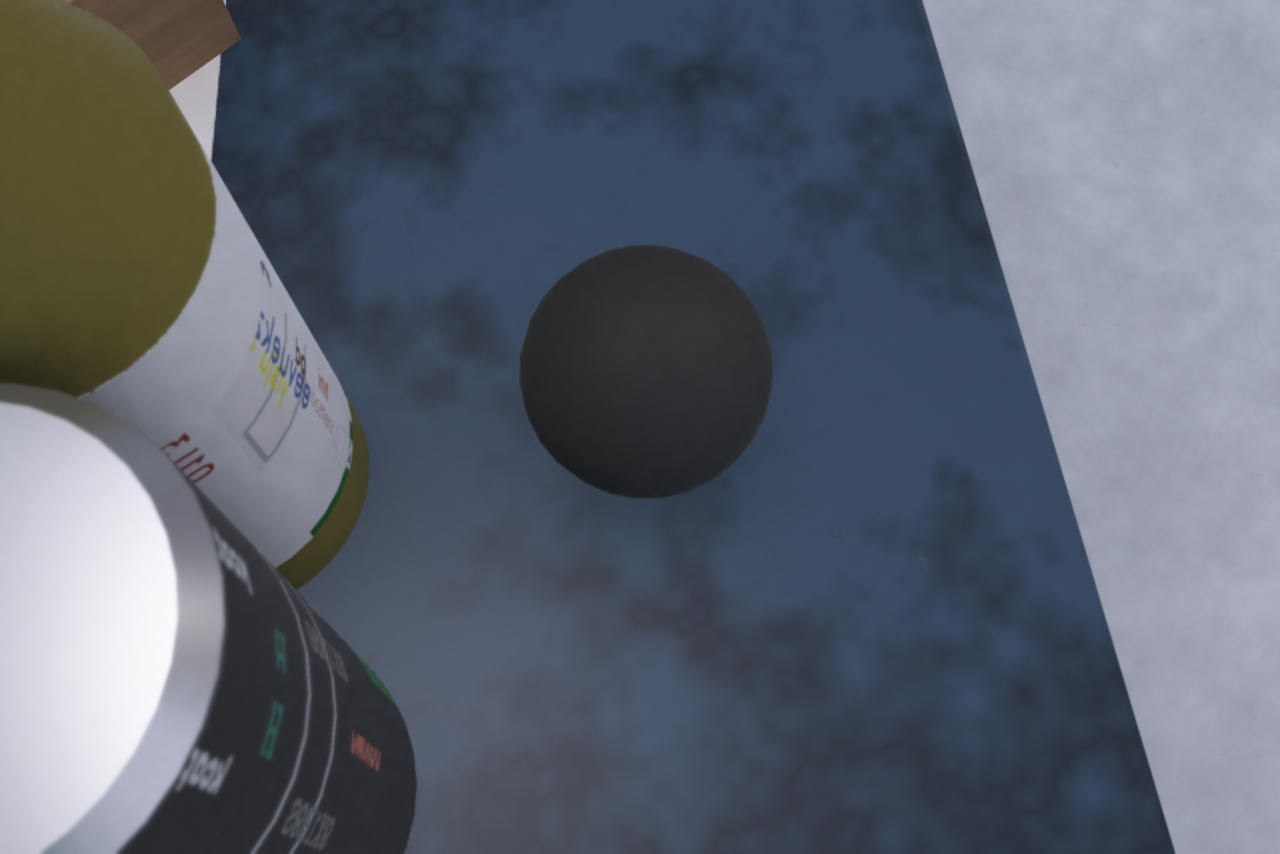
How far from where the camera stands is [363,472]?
29.1cm

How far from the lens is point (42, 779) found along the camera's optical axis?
15.3 centimetres

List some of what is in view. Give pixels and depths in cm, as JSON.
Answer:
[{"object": "ball", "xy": [646, 371], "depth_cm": 25.2}]

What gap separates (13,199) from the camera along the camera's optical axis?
0.171 m

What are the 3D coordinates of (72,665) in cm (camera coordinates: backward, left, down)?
(-15.8, 6.2, 2.6)

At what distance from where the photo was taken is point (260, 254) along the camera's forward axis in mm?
231

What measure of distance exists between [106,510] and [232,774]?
35mm

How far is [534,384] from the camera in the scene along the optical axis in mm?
264

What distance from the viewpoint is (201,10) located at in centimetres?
32.5

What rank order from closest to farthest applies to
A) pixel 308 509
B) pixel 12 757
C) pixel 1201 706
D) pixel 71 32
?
pixel 12 757, pixel 71 32, pixel 308 509, pixel 1201 706

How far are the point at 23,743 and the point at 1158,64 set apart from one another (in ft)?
3.771

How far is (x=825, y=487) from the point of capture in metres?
0.291

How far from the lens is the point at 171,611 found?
0.160 m

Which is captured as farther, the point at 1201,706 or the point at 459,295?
the point at 1201,706

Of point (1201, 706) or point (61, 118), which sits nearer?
point (61, 118)

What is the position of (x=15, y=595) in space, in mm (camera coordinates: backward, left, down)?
(-161, 70, 19)

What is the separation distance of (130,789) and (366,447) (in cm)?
14.6

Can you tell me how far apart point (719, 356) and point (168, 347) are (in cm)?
9.7
